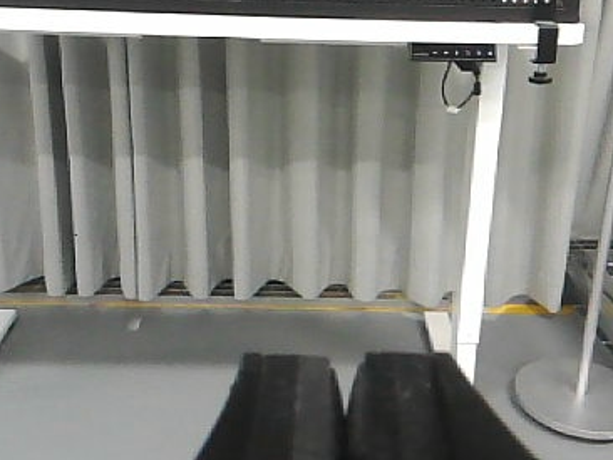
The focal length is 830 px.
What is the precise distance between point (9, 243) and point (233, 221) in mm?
572

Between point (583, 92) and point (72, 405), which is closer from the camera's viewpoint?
point (72, 405)

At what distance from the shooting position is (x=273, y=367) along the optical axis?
10.9 centimetres

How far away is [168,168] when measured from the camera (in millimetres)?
2048

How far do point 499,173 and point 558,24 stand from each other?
34.14 inches

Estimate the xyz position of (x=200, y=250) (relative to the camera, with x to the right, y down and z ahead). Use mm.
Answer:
(-268, 50, 2114)

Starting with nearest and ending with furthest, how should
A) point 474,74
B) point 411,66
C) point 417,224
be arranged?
point 474,74 → point 411,66 → point 417,224

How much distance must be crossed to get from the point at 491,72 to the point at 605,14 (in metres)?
0.695

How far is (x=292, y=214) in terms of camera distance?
2095 mm

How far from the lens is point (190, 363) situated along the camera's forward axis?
75.72 inches

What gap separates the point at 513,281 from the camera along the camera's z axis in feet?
7.172

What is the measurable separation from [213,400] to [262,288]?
501 mm

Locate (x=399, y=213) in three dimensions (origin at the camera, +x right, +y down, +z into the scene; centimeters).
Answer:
(23.9, -4.3, 210.6)

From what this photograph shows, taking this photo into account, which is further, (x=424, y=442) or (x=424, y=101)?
(x=424, y=101)

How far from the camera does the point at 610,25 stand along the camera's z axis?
6.547 feet

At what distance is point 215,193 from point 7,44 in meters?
0.585

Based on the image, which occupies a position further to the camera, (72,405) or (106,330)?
(106,330)

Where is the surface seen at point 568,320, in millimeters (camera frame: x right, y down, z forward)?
(688, 237, 2155)

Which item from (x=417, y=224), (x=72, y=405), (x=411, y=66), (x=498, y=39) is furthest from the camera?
(x=417, y=224)

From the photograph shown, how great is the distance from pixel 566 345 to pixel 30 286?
1377mm

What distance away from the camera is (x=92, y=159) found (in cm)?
203.5

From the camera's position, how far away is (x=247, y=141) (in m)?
1.998

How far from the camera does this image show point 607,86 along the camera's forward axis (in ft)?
6.797
